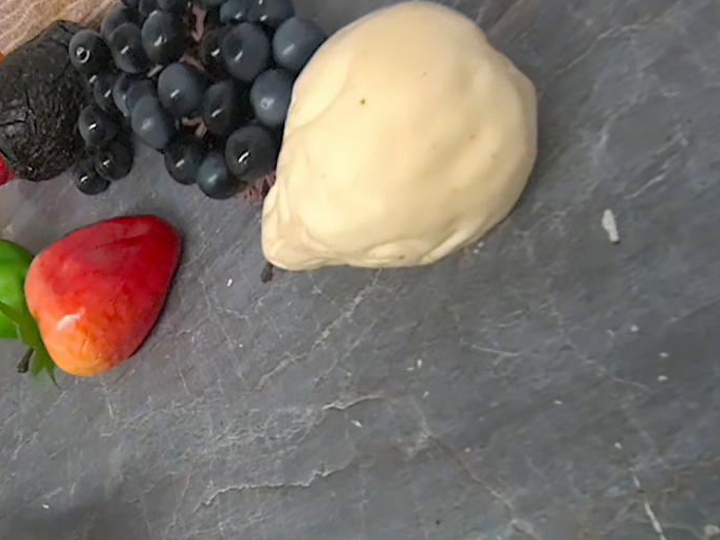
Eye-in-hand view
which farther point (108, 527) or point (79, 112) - Point (79, 112).
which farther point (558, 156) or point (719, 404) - Point (558, 156).
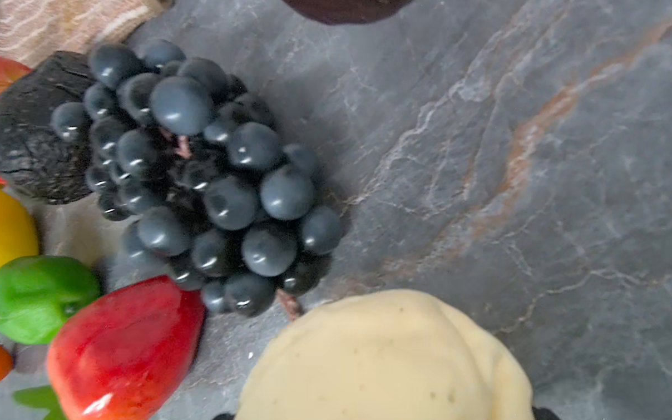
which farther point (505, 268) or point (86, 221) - Point (86, 221).
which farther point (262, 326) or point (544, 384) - Point (262, 326).
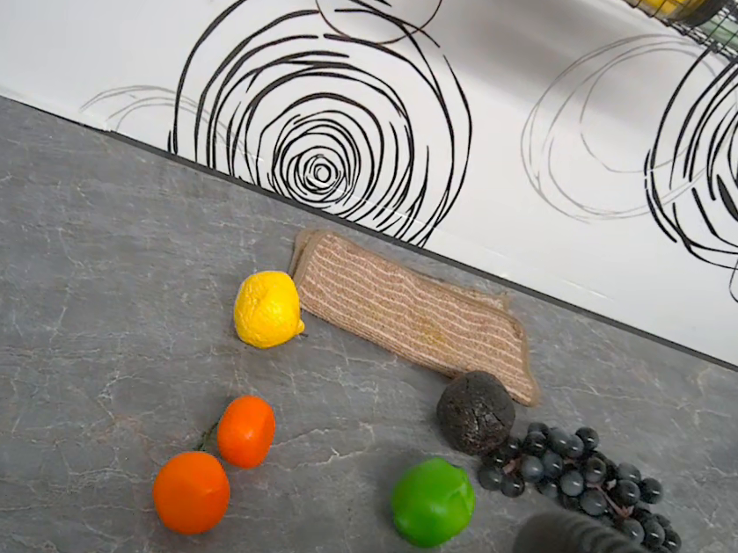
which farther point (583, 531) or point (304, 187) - Point (304, 187).
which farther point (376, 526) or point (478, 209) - Point (478, 209).
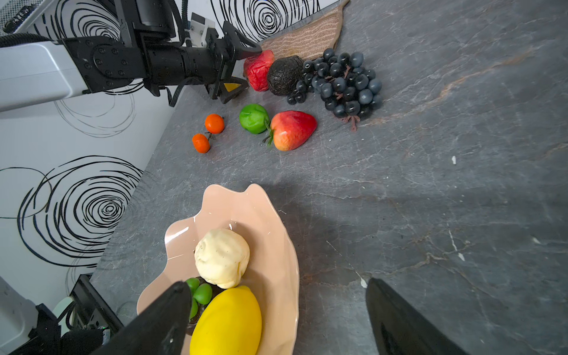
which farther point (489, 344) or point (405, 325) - Point (489, 344).
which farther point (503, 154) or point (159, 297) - Point (503, 154).
